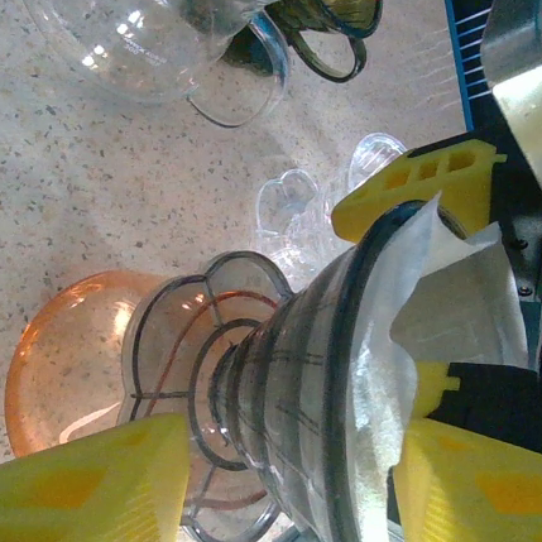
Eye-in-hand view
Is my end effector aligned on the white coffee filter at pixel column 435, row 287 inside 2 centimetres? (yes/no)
no
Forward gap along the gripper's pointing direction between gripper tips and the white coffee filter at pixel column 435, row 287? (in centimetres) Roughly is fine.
4 centimetres
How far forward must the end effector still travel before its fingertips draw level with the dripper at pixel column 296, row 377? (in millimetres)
9 millimetres
